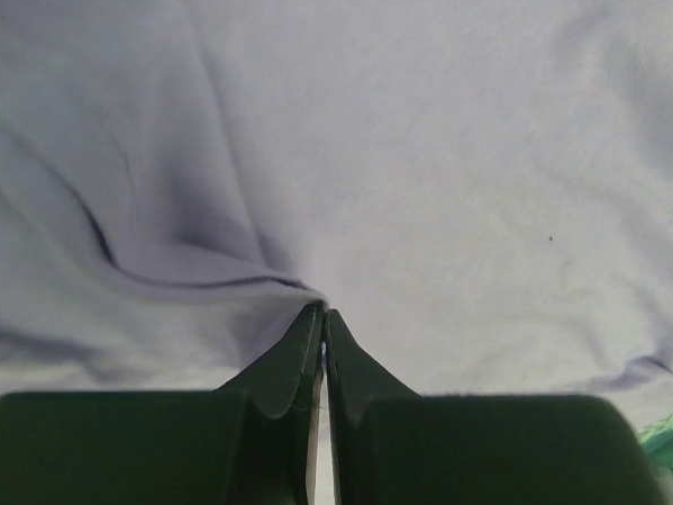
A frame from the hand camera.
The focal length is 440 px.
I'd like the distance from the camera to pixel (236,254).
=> 16.4 cm
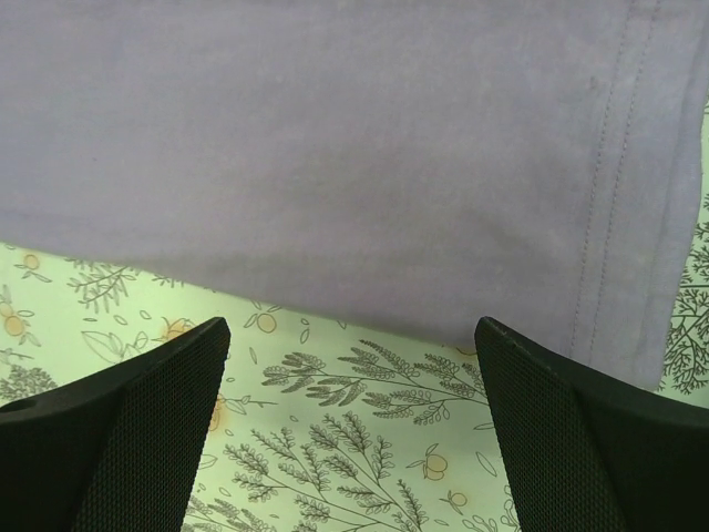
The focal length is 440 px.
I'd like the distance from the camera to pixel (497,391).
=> 12.6 cm
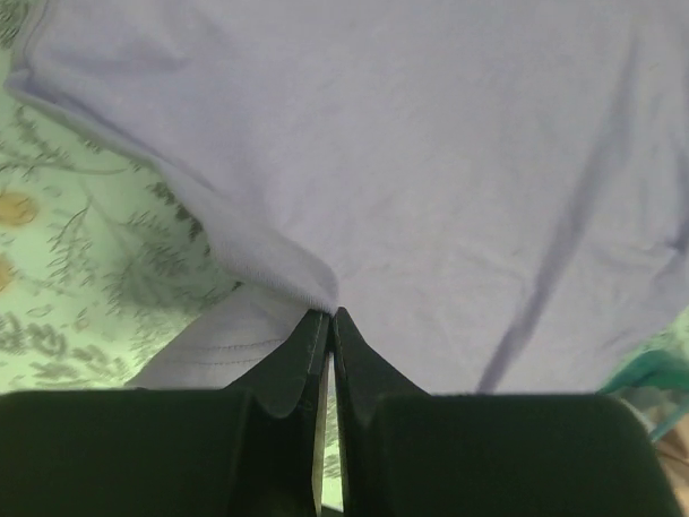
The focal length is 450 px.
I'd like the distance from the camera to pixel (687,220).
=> 47.4 cm
